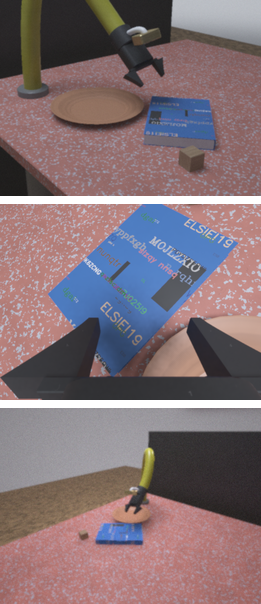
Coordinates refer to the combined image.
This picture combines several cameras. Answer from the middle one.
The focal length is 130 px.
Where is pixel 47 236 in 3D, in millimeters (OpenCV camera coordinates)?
(-176, -139, 282)

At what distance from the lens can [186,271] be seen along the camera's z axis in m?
0.173

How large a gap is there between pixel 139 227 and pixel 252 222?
0.564 ft

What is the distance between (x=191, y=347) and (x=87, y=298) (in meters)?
0.149

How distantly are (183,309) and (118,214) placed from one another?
219 millimetres

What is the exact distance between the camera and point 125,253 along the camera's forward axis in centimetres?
19.9

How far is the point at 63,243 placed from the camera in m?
0.267

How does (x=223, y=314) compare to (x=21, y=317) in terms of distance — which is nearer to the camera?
(x=223, y=314)

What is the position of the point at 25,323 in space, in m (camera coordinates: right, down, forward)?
(-0.179, 0.037, 0.228)

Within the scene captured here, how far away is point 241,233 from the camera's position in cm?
20.1

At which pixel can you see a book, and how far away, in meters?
[140,279], 0.182 meters

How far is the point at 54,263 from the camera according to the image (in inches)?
10.06

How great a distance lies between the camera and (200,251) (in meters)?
0.177

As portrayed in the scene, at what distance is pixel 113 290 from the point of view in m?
0.185

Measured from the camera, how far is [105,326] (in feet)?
0.563

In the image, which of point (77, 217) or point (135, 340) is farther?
point (77, 217)

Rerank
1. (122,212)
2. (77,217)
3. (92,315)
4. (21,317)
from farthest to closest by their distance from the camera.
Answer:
(77,217) > (122,212) > (21,317) > (92,315)

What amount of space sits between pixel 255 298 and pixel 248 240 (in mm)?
90
